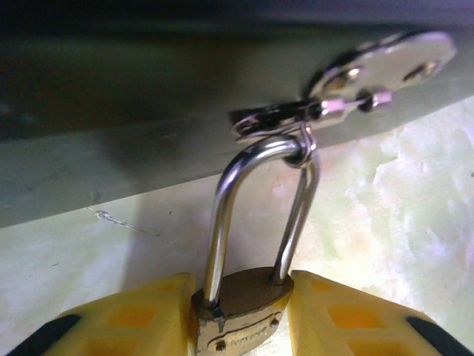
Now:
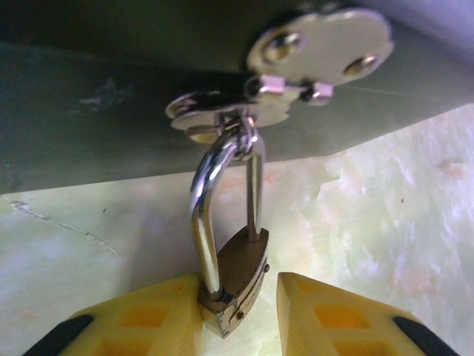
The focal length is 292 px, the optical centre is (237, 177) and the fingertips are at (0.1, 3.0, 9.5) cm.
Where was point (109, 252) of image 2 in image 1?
[176, 250]
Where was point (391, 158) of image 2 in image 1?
[457, 129]
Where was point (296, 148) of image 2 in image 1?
[349, 134]
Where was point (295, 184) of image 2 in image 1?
[349, 169]
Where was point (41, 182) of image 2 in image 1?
[116, 193]
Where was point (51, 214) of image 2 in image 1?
[127, 220]
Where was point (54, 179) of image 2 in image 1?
[127, 190]
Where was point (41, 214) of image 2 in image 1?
[120, 220]
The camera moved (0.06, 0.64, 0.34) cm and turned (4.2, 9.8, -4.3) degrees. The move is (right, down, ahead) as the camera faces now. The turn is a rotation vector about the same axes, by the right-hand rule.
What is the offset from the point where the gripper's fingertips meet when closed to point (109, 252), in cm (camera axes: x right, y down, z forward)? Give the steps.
In image 1: (176, 250)
Lens distortion: small
Corrected for the turn = (176, 250) rotated by (-4.2, -9.8, 4.3) degrees = (113, 271)
Disparity in y = 271 - 252 = 19 px
Pixels from centre = 271 - 177 = 94 px
Depth = (focal length * move down - pixels from centre * move ahead) / disparity = (292 * 0.64 - 94 * 0.34) / 19 = (186.88 - 31.96) / 19 = 154.92 / 19 = 8.2 cm
Right of the camera = (x - centre x) * depth / focal length = (109 - 237) * 8.2 / 292 = -3.6 cm
Down from the camera = (y - centre y) * depth / focal length = (252 - 177) * 8.2 / 292 = 2.1 cm
From the fingertips = (right, down, depth) - fingertips = (-3.6, 2.1, 8.2) - (0.1, 3.0, 9.5) = (-3.7, -0.9, -1.3) cm
Would the fingertips close on that exact spot? maybe
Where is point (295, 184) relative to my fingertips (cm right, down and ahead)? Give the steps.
In image 1: (349, 169)
Lens distortion: small
Corrected for the turn = (349, 169) rotated by (-4.2, -9.8, 4.3) degrees = (294, 197)
Disparity in y = 197 - 184 = 13 px
Pixels from centre = 197 - 177 = 20 px
Depth = (focal length * move down - pixels from centre * move ahead) / disparity = (292 * 0.64 - 20 * 0.34) / 13 = (186.88 - 6.8) / 13 = 180.08 / 13 = 13.9 cm
Right of the camera = (x - centre x) * depth / focal length = (295 - 237) * 13.9 / 292 = 2.8 cm
Down from the camera = (y - centre y) * depth / focal length = (184 - 177) * 13.9 / 292 = 0.3 cm
From the fingertips = (right, down, depth) - fingertips = (2.8, 0.3, 13.9) - (0.1, 3.0, 9.5) = (2.7, -2.7, 4.4) cm
Would the fingertips close on that exact spot? no
